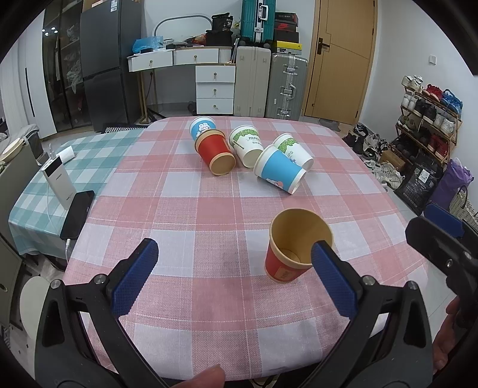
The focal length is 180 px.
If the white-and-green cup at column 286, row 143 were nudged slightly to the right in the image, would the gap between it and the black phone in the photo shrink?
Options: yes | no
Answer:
no
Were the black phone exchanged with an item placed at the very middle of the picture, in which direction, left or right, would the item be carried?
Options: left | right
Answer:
left
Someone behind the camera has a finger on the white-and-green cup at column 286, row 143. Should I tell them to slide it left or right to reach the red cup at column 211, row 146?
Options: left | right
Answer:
left
